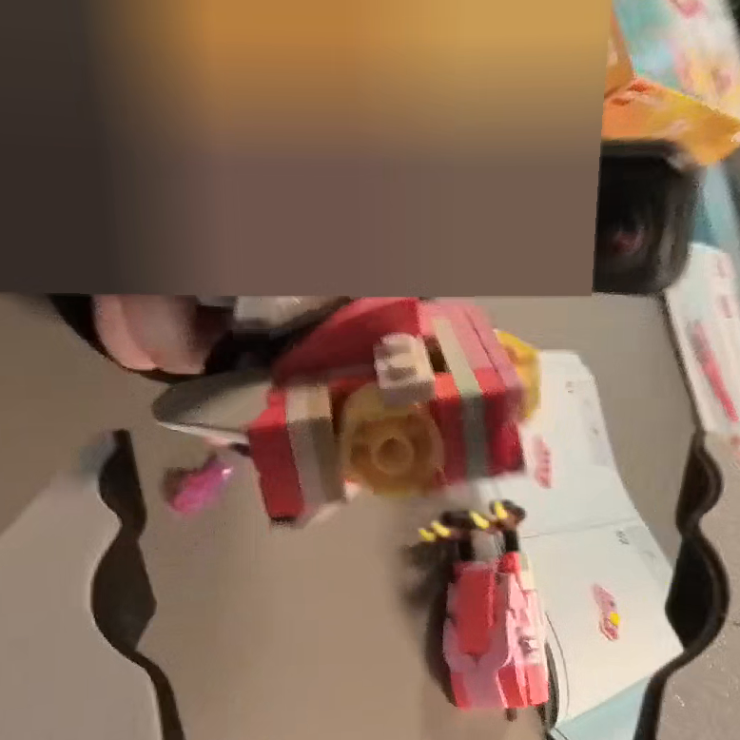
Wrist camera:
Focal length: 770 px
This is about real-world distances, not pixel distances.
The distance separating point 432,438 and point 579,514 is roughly 33 cm.
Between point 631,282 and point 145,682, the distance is 20 cm.
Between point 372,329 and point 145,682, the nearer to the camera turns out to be point 145,682.
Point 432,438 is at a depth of 11 cm.
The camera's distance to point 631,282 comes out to 24 cm.
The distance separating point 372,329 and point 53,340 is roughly 18 cm.
